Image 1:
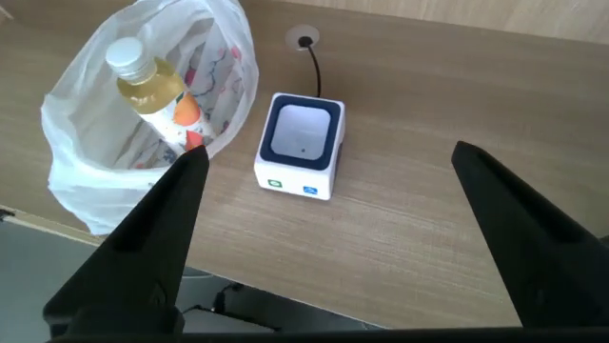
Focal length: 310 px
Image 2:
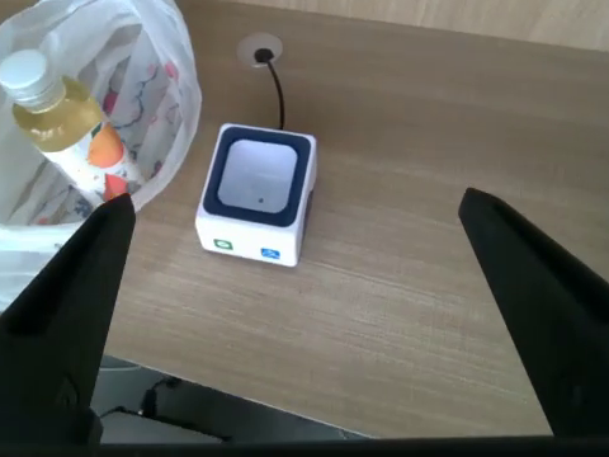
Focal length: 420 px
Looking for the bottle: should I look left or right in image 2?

left

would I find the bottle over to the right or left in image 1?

left

